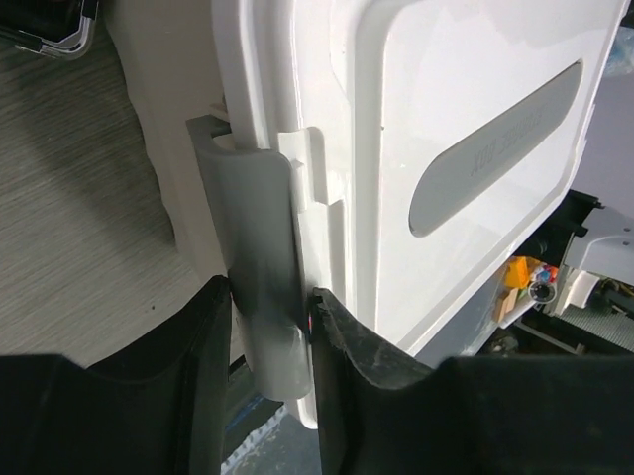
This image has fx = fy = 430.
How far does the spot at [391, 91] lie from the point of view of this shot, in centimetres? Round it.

13

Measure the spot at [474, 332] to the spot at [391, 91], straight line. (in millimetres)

903

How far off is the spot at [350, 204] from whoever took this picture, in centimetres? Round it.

13

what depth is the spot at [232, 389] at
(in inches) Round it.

15

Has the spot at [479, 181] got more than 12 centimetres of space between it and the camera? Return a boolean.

true

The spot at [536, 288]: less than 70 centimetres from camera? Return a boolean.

false

